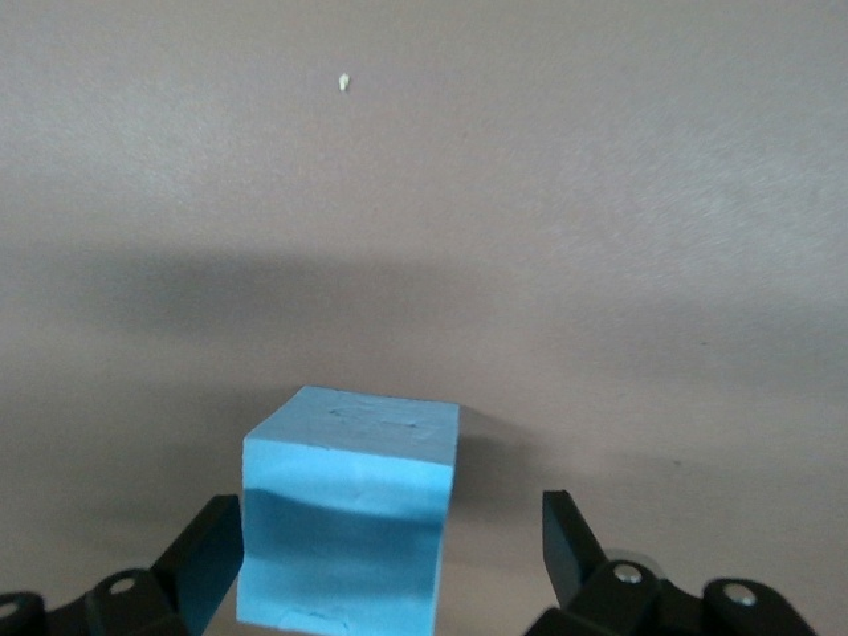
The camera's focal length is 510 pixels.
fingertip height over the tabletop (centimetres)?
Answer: The tips are 4.0 centimeters up.
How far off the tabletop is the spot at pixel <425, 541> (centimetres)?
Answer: It's 6.0 centimeters up.
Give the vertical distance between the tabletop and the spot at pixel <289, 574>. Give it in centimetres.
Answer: Its height is 6.1 centimeters.
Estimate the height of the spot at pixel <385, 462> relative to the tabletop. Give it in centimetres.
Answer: It's 5.9 centimeters up.
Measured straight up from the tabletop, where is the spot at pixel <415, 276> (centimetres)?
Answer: It's 0.0 centimeters up.
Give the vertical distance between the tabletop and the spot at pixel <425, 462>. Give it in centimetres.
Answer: It's 5.9 centimeters up.
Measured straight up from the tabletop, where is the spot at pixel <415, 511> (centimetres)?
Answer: It's 6.0 centimeters up.
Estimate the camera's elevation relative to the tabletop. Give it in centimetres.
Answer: It's 19.3 centimeters up.
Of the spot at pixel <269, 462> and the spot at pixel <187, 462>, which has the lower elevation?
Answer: It's the spot at pixel <187, 462>.
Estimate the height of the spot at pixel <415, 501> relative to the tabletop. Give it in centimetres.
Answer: It's 6.0 centimeters up.
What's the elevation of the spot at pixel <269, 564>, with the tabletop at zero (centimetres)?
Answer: Its height is 6.1 centimeters.
